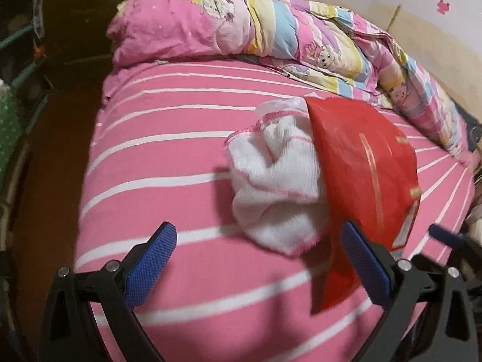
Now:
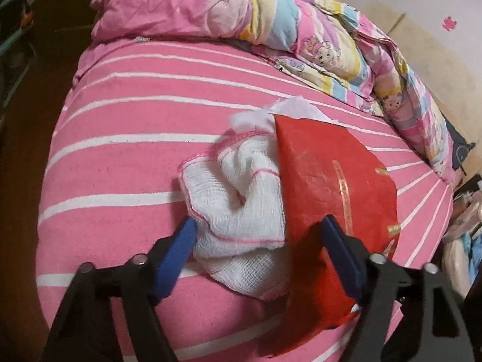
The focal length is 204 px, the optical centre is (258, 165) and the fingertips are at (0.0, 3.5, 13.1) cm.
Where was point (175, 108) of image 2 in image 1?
[202, 113]
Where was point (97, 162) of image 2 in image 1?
[140, 156]
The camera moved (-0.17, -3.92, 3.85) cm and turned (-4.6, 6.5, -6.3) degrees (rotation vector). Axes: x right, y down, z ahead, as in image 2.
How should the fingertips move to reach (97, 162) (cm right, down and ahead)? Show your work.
Same point in image 1: (140, 156)
Lens distortion: too large to triangulate
Depth by eye ≈ 14.7 cm
Right of the camera ≈ -15.1 cm
Down from the camera ≈ -0.3 cm
Offset = (right, down, depth) - fingertips = (-15.1, -0.3, 14.7) - (0.0, 3.5, 13.1) = (-15.1, -3.8, 1.6) cm
If I closed now, would that point be between the fingertips? no
